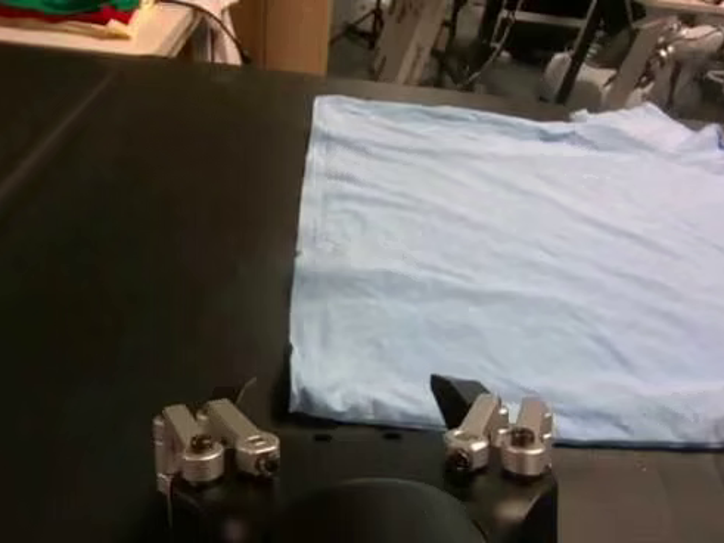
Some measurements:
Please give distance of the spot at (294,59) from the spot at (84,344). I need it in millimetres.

1563 millimetres

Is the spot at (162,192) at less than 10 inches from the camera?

no

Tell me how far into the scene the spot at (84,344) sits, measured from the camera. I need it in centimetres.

25.6 centimetres

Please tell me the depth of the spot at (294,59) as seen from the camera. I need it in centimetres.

162.3 centimetres

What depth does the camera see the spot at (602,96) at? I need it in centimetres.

271.7 centimetres

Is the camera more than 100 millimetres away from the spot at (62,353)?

yes

